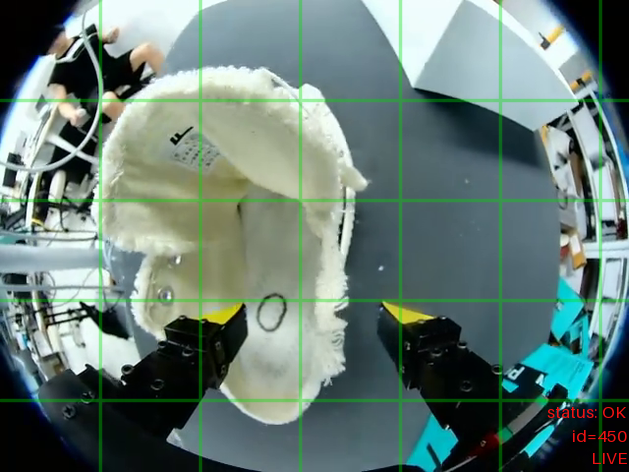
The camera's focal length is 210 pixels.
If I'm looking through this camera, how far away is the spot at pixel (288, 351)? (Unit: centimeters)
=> Roughly 15.0 cm
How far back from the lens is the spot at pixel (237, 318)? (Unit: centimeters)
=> Roughly 9.9 cm
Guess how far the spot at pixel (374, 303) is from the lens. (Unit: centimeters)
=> Roughly 16.3 cm
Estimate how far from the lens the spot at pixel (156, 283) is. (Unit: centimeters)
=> Roughly 7.2 cm
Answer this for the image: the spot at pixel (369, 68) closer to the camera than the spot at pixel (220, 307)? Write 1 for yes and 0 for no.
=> 0
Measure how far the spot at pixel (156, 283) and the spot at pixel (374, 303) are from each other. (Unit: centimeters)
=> Roughly 15.6 cm
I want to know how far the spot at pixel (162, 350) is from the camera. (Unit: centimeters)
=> Roughly 5.6 cm
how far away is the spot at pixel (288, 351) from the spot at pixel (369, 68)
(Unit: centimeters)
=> Roughly 30.1 cm
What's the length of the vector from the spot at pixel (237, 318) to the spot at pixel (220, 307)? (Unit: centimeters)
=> Roughly 3.3 cm
